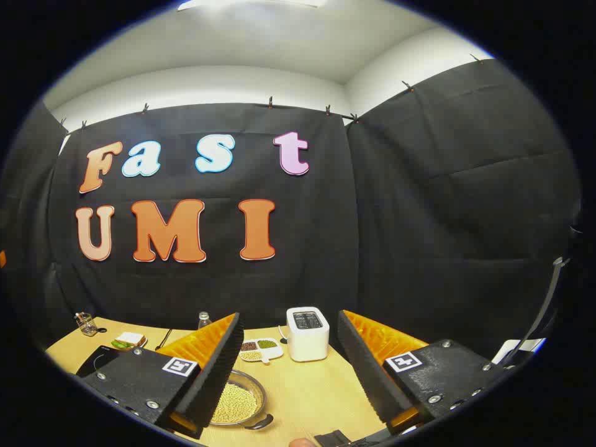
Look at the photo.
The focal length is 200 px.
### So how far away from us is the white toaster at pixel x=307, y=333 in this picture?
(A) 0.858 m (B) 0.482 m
B

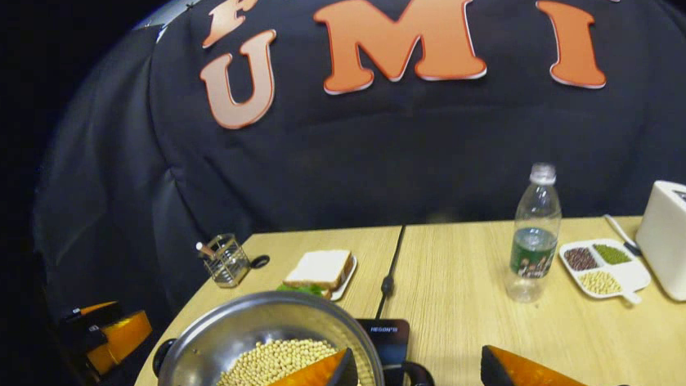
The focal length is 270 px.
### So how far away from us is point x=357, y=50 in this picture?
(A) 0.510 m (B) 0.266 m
A

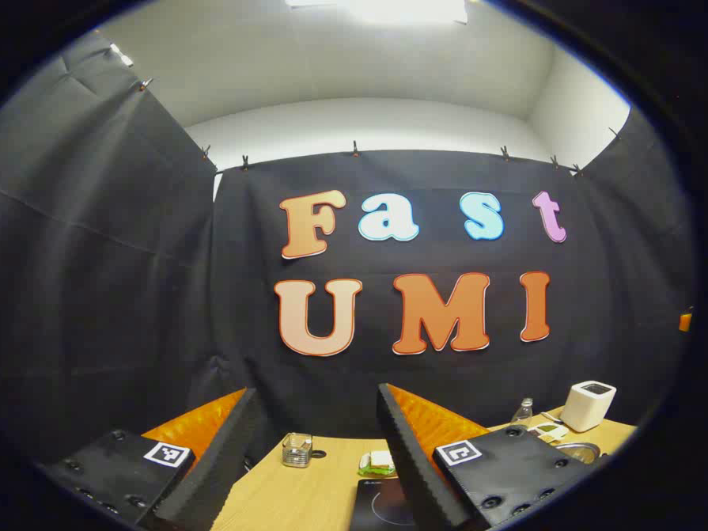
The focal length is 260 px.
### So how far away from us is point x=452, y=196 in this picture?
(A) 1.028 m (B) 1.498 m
A

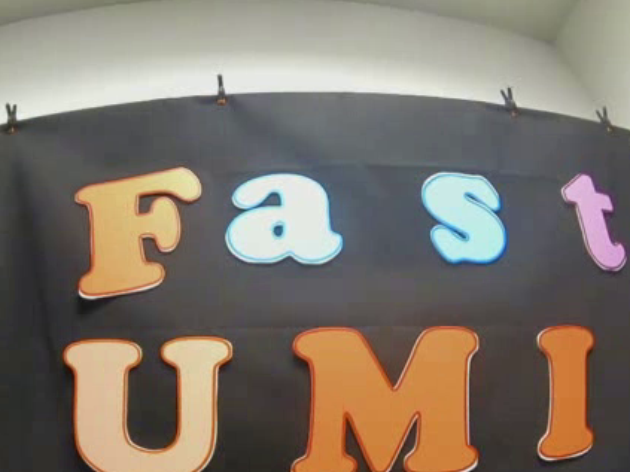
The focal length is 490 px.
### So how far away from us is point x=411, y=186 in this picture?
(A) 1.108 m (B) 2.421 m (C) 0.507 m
A

